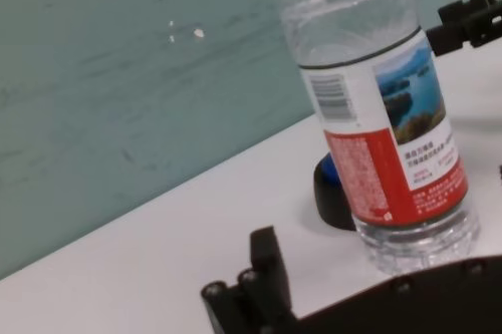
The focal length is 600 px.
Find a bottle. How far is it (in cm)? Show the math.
Location: (357, 42)
Edges: (302, 77), (422, 32)
Apparent span = sqrt((422 - 302)^2 + (77 - 32)^2) = 128 px
True span: about 6.1 cm
Depth = focal length * true span / apparent span = 600 * 6.1 / 128 = 28.6 cm
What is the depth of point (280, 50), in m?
0.601
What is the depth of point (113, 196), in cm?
54.6
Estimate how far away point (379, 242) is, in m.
0.318
